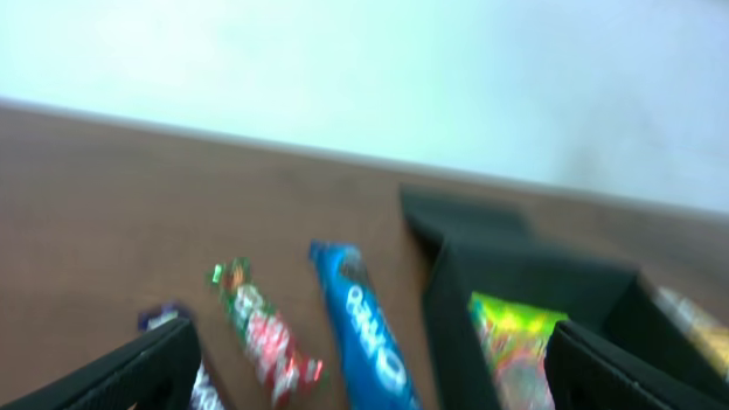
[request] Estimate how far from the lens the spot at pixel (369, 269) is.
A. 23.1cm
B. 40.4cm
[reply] B
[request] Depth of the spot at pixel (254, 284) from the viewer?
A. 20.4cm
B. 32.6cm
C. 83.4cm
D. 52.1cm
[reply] B
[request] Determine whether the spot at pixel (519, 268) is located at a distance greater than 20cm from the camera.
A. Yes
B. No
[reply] A
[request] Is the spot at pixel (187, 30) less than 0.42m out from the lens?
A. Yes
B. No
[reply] B
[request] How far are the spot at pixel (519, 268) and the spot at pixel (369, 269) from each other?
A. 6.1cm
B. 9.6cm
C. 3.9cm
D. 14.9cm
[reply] D
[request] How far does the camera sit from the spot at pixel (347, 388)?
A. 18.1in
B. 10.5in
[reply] B
